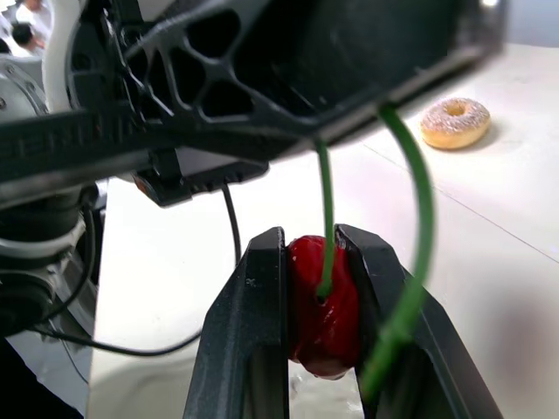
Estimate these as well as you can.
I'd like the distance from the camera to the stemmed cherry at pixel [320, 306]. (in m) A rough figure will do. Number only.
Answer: 0.07
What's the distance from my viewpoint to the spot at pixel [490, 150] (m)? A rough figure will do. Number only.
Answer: 0.39
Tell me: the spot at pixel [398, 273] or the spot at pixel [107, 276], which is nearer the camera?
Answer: spot at pixel [398, 273]
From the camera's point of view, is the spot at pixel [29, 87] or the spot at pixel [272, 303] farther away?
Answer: spot at pixel [29, 87]
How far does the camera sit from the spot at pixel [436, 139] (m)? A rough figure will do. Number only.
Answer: 0.42
